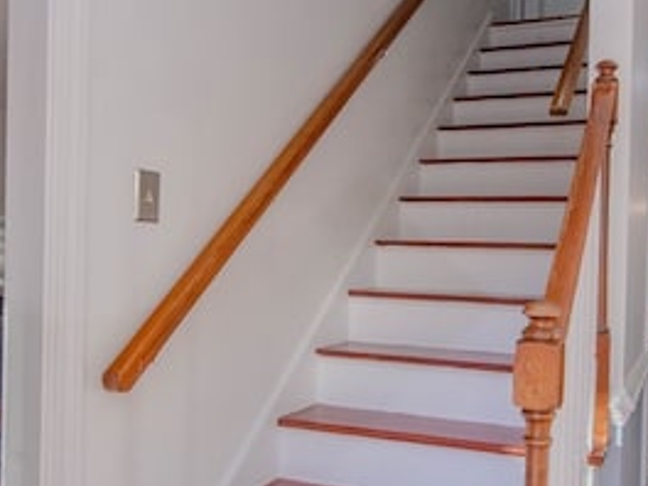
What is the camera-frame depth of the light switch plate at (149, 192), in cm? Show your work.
Opposite edges: (149, 168), (147, 223)
Physical size across the view ≈ 12.7 cm
Size in pixels = √((149 - 147)² + (223 - 168)²) = 55 px
Focal length ≈ 740 px
Distance = focal length × physical size / size in pixels = 740 × 12.7 / 55 = 170.9 cm
